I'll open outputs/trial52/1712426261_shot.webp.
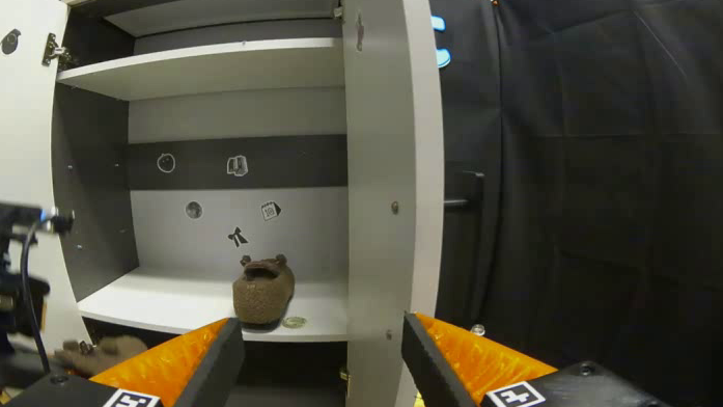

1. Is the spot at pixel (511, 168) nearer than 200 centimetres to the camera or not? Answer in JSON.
{"answer": true}
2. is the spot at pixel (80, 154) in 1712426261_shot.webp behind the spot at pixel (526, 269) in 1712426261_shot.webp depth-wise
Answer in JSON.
{"answer": false}
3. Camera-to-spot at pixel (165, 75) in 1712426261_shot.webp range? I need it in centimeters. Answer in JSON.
{"answer_cm": 43.8}
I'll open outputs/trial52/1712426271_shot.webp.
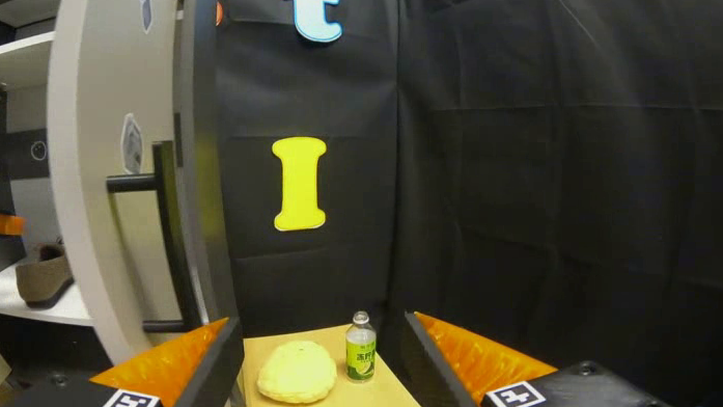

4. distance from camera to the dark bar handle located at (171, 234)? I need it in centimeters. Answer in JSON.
{"answer_cm": 14.9}
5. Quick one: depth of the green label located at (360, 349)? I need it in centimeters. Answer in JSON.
{"answer_cm": 70.1}
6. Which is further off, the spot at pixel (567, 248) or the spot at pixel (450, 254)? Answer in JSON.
{"answer": "spot at pixel (450, 254)"}
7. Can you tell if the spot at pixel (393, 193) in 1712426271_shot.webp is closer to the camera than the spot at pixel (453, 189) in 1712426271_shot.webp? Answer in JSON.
{"answer": false}
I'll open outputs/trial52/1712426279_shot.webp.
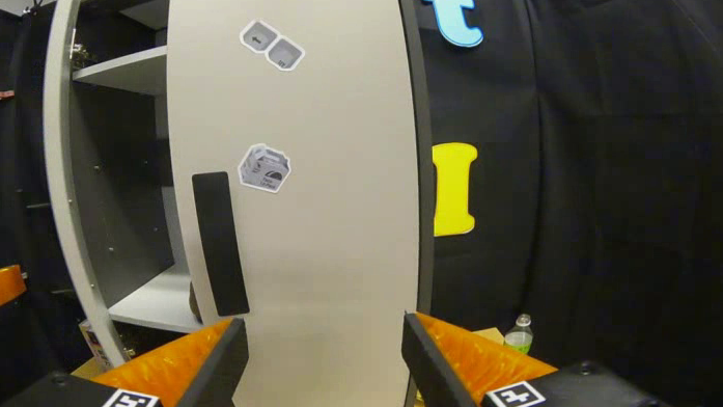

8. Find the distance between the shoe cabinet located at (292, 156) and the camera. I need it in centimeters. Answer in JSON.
{"answer_cm": 30.2}
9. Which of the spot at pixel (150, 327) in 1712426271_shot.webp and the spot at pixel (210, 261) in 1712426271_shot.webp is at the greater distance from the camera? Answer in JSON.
{"answer": "spot at pixel (210, 261) in 1712426271_shot.webp"}
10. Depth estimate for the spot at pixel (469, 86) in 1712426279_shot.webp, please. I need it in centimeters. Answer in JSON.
{"answer_cm": 104.6}
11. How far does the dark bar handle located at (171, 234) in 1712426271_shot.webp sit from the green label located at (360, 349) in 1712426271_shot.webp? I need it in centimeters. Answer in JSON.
{"answer_cm": 66.9}
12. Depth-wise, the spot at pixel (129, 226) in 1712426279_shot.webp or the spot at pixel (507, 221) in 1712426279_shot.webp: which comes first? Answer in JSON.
{"answer": "spot at pixel (129, 226) in 1712426279_shot.webp"}
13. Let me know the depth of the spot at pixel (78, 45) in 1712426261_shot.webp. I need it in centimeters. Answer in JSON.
{"answer_cm": 35.2}
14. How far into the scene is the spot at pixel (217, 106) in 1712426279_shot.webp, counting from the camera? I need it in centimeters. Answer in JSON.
{"answer_cm": 25.8}
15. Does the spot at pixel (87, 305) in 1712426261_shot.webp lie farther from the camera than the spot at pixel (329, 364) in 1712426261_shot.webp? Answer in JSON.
{"answer": false}
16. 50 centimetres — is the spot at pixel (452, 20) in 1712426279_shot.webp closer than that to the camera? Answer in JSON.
{"answer": false}
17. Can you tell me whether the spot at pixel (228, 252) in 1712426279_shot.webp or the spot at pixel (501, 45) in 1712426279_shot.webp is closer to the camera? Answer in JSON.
{"answer": "spot at pixel (228, 252) in 1712426279_shot.webp"}
